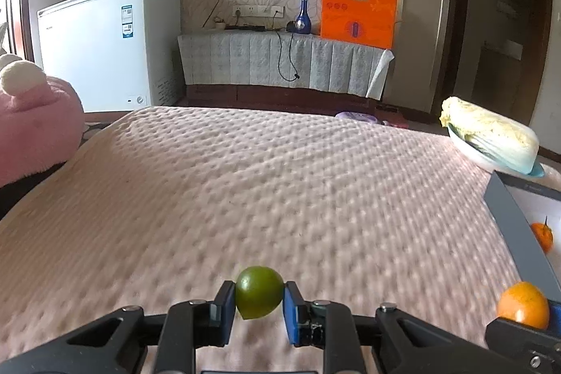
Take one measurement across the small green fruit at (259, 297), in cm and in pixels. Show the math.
True size: about 2.7 cm
Opposite edges: (259, 266), (259, 317)
Size in the image = 317 - 266 = 51 px
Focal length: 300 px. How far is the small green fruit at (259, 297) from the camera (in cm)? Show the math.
Distance = focal length * true size / size in the image = 300 * 2.7 / 51 = 15.9 cm
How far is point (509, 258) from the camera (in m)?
0.233
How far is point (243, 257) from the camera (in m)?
0.236
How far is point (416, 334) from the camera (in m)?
0.081
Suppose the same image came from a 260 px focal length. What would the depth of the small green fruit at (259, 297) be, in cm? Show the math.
Distance = focal length * true size / size in the image = 260 * 2.7 / 51 = 13.8 cm
